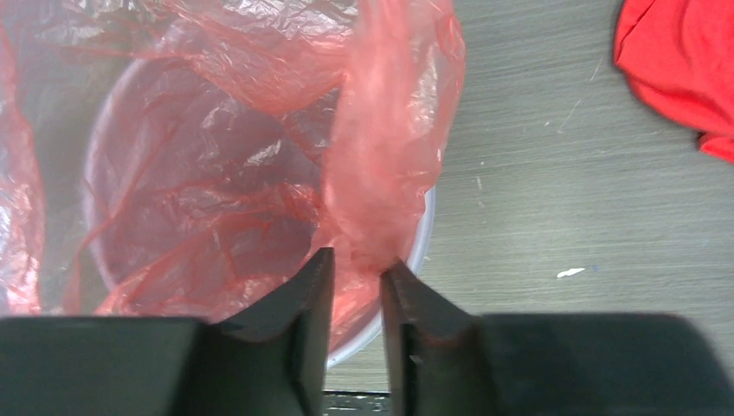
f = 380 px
The spot at pixel (684, 313) — depth? Measure in cm.
The spot at pixel (684, 313) lies at roughly 41.9 centimeters from the camera.
Is the spot at pixel (593, 225) less than 80 centimeters away from where the picture was taken?
Yes
Next, the distance between the spot at pixel (505, 102) and the spot at pixel (664, 159). Measure in cm.
Straight-line distance, the spot at pixel (505, 102) to the spot at pixel (664, 159): 18.8 centimeters.
